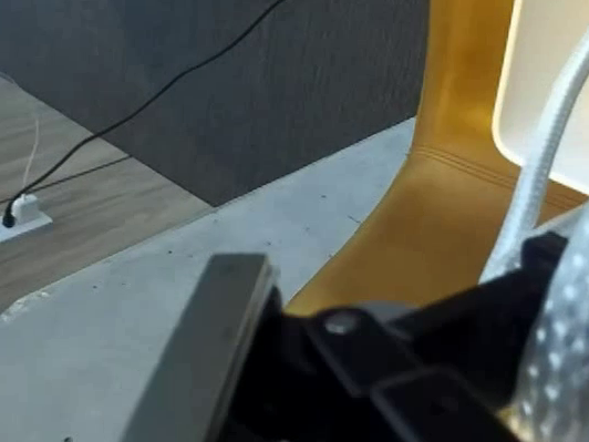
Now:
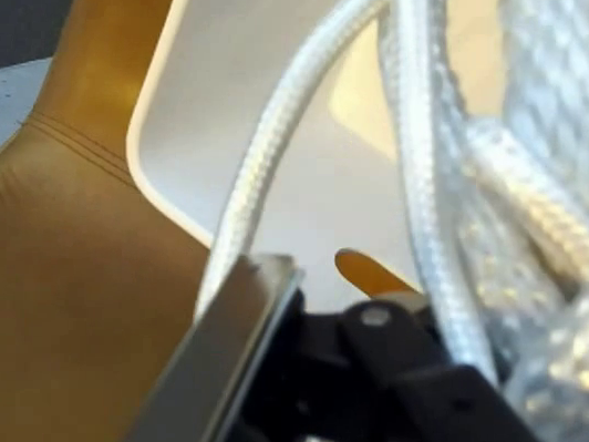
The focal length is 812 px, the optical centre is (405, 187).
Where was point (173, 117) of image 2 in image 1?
[515, 112]
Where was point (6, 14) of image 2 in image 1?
[329, 115]
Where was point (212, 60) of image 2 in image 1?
[530, 75]
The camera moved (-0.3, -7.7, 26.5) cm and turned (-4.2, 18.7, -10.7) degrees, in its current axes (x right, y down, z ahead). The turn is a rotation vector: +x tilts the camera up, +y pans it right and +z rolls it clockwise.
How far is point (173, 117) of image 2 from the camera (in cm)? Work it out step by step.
Same point in image 1: (515, 112)
Lens distortion: small
With the camera's turn undone = (515, 112) rotated by (4.2, -18.7, 10.7) degrees = (267, 48)
Shift in x = 267 − 173 = 94 px
Pixels from centre = 267 − 405 = -138 px
Depth = (focal length × move right − pixels from centre × move ahead) / shift = (812 × (-0.3) − (-138) × 26.5) / 94 = (-243.6 − (-3657)) / 94 = 3413.4 / 94 = 36.3 cm
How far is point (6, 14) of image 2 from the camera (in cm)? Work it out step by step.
Same point in image 1: (329, 115)
Lens distortion: small
With the camera's turn undone = (329, 115) rotated by (4.2, -18.7, 10.7) degrees = (65, 5)
Shift in x = 65 − 6 = 59 px
Pixels from centre = 65 − 405 = -340 px
Depth = (focal length × move right − pixels from centre × move ahead) / shift = (812 × (-0.3) − (-340) × 26.5) / 59 = (-243.6 − (-9010)) / 59 = 8766.4 / 59 = 148.6 cm
